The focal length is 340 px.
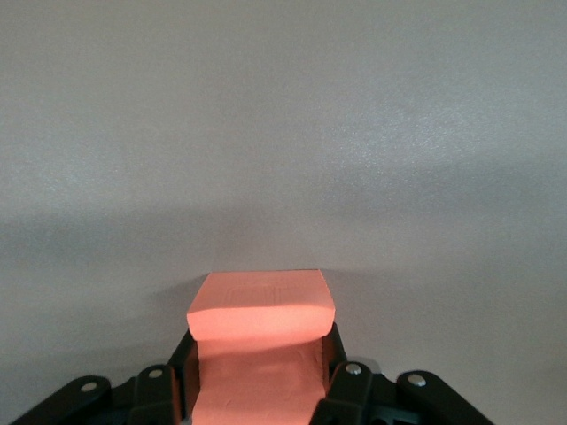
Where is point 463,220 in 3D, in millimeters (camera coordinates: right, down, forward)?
(105, 4, 202)

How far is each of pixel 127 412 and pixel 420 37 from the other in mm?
221

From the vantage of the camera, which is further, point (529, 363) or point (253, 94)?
point (529, 363)

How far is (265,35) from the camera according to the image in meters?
0.187

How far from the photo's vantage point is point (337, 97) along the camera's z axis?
19.2cm

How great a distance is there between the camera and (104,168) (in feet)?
0.614

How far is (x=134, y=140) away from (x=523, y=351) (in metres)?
0.264

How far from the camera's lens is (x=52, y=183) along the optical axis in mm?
186

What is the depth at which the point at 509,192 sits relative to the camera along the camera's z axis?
0.663ft

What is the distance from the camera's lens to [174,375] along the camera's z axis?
113 millimetres

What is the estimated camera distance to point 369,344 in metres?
0.204

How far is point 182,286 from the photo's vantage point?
194mm

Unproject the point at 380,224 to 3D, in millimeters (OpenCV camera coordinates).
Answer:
(55, 6, 199)

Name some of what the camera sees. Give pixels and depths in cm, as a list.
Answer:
- orange block (261, 305): 13.7 cm

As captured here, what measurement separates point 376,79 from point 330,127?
0.126ft

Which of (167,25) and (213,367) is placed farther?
(167,25)

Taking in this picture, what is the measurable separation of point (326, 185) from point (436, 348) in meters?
0.120

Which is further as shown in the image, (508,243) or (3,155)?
(508,243)
